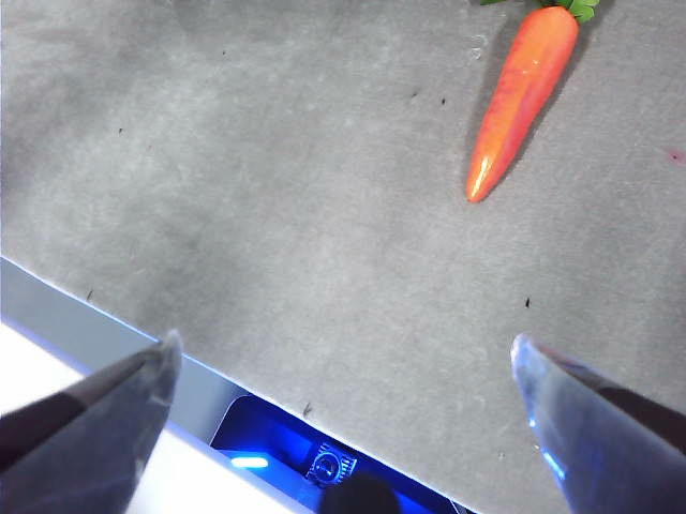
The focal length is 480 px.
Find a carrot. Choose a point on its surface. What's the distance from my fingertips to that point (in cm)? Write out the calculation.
Where the fingertips would meet: pixel (351, 348), depth ≈ 13.4 cm
Carrot: pixel (543, 43), depth ≈ 32.1 cm
Ahead = object depth - fingertip depth = 32.1 - 13.4 = 18.7 cm
Right of the fingertips ≈ 12.7 cm
Down from the fingertips ≈ -16.6 cm
Straight-line distance = sqrt(ahead^2 + right^2 + down^2) = sqrt(18.7^2 + 12.7^2 + (-16.6)^2) = 28.0 cm
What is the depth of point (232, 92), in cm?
42.8
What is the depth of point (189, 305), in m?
0.379
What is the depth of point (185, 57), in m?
0.456
